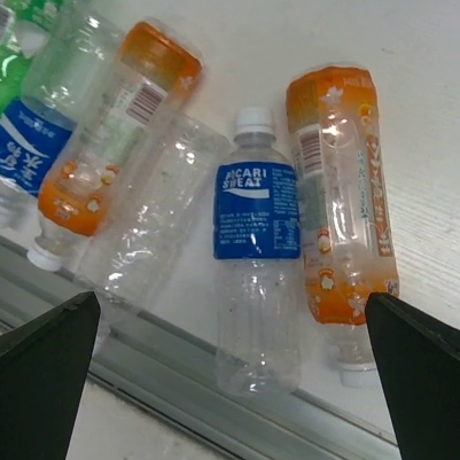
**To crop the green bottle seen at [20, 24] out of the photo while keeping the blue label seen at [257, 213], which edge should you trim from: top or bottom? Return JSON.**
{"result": "top"}

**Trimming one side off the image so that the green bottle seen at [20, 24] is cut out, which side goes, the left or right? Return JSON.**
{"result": "left"}

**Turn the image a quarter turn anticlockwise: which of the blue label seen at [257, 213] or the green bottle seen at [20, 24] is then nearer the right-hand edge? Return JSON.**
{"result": "the blue label"}

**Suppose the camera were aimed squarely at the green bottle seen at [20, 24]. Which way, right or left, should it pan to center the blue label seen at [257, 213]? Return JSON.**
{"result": "right"}

